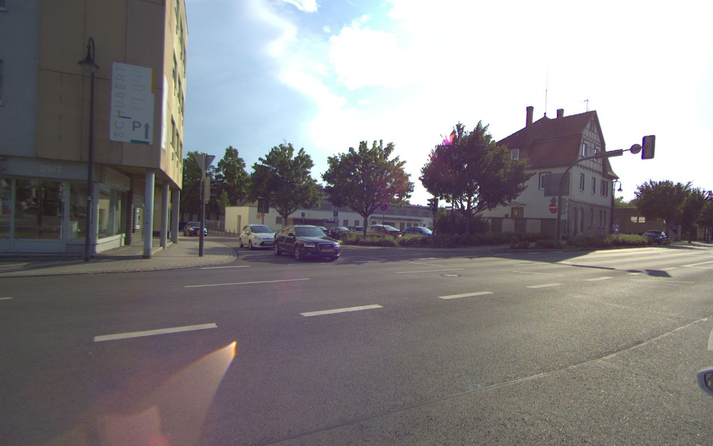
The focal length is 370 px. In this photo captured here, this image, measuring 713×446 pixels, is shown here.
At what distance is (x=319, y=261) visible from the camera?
45.2ft

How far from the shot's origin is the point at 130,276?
31.2ft

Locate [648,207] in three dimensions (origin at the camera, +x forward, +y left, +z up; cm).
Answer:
(4221, -3378, 177)

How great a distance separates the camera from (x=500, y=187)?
2603cm

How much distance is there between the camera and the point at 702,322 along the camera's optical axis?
565cm

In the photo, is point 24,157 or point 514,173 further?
point 514,173

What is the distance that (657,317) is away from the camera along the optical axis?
6047 mm

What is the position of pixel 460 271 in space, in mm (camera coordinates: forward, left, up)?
(11587, -3300, -1480)

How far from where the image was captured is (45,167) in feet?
38.9

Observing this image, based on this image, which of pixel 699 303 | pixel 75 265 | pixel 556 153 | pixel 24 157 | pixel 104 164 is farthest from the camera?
pixel 556 153

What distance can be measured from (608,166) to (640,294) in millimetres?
38450

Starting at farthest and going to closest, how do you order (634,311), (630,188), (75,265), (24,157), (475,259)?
(630,188)
(475,259)
(24,157)
(75,265)
(634,311)

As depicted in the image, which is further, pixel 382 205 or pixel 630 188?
pixel 630 188

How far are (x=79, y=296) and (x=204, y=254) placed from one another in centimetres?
842

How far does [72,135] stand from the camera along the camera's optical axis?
39.0 feet

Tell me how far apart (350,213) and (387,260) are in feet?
136

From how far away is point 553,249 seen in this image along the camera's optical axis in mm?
22757

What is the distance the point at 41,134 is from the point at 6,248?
3.78 m

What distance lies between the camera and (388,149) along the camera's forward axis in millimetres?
29633

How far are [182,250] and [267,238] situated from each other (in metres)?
5.41

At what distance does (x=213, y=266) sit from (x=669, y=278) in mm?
13741

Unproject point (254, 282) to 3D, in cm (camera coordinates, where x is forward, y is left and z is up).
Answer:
(900, 249, -139)
